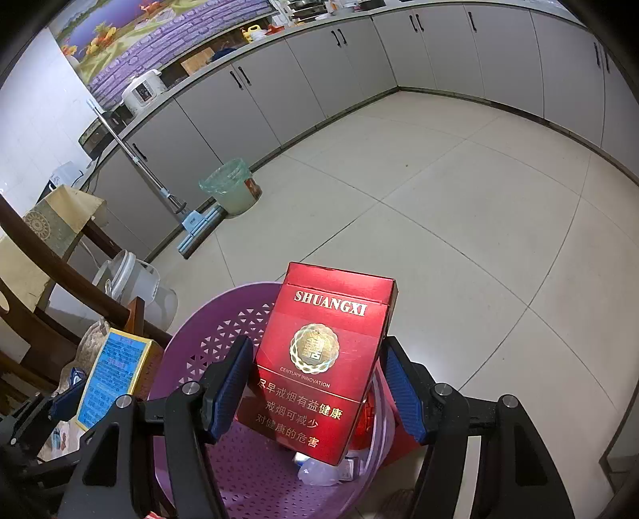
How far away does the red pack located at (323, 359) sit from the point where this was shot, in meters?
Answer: About 0.102 m
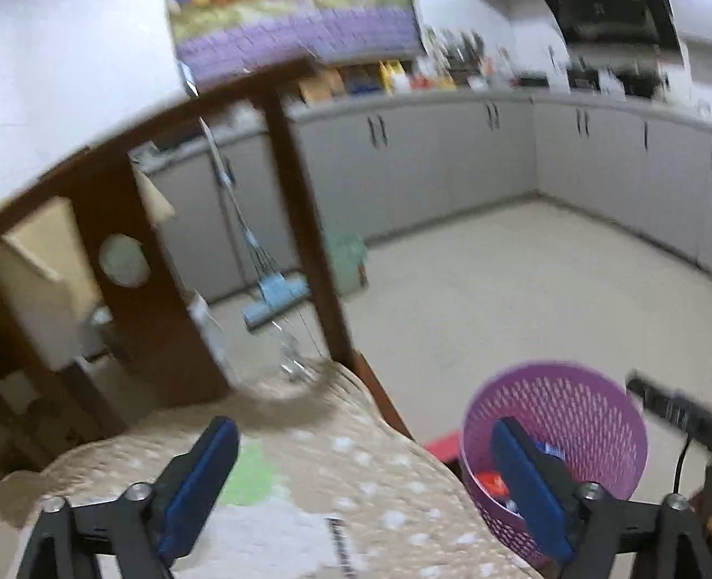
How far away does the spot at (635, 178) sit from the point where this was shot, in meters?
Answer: About 1.298 m
